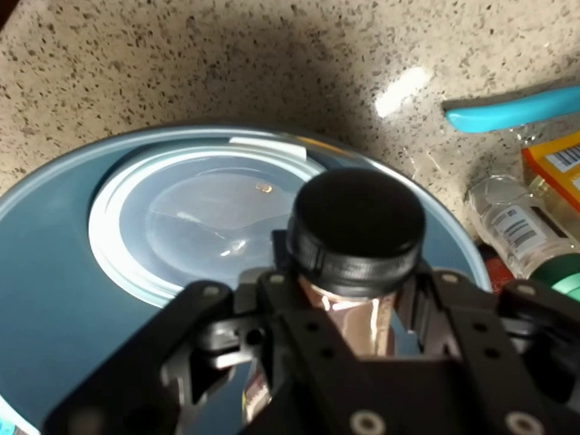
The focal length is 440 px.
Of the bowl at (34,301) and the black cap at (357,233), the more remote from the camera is the bowl.
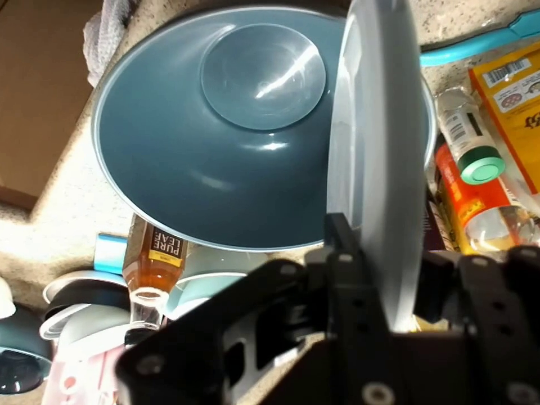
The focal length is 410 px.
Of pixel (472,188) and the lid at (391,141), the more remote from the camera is pixel (472,188).
